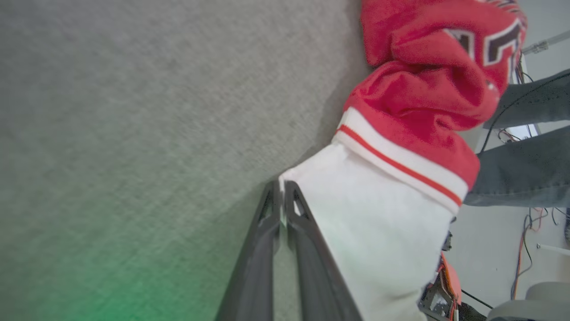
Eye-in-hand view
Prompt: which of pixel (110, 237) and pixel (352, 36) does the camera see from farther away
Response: Pixel (352, 36).

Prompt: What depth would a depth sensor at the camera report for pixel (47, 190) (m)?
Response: Approximately 0.065 metres.

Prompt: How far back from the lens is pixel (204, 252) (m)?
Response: Approximately 0.084 metres.

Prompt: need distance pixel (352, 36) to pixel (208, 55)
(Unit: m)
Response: Approximately 0.082 metres.

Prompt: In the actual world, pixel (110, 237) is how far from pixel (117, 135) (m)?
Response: Approximately 0.035 metres.

